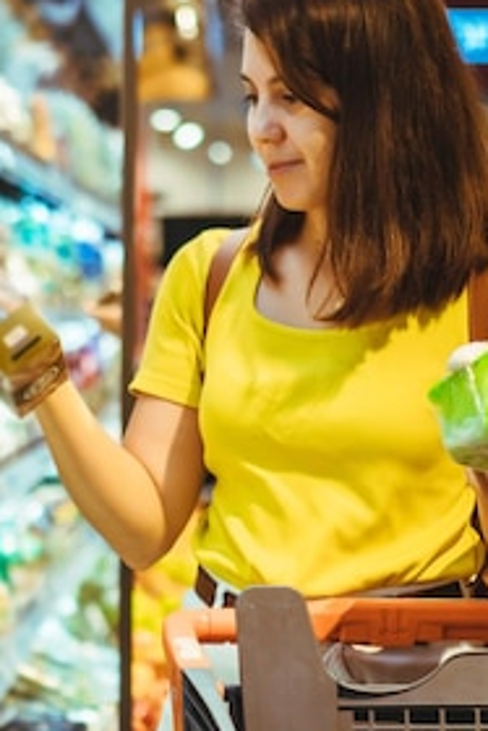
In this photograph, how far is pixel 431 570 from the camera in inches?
80.9

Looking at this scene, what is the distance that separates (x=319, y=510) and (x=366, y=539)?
52 mm

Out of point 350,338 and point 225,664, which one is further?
point 350,338

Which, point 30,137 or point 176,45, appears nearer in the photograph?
point 30,137

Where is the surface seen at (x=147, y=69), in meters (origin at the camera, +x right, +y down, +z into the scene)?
(-0.41, -1.26, 9.29)

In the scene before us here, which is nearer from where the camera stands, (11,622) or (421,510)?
(421,510)

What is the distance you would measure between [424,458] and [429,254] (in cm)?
19

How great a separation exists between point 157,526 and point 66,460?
144mm

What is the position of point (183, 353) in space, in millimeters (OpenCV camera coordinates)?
(-61, -12, 2193)

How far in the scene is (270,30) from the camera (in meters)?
2.08

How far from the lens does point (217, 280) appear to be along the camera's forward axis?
7.22ft

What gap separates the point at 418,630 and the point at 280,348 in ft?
1.35

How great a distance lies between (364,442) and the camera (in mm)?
2037

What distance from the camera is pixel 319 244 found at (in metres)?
2.15

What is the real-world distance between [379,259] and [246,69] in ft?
0.76

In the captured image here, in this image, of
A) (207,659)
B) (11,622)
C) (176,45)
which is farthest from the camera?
(176,45)

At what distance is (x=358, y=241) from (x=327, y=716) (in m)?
0.63

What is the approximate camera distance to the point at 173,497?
2.20 m

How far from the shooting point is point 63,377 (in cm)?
195

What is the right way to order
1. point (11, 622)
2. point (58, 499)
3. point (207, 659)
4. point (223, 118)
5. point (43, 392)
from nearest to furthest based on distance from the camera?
point (207, 659) < point (43, 392) < point (11, 622) < point (58, 499) < point (223, 118)

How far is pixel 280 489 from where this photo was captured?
205cm

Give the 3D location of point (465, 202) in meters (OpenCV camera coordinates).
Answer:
(0.21, -0.16, 2.11)

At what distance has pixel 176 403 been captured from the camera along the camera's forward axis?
2.20m
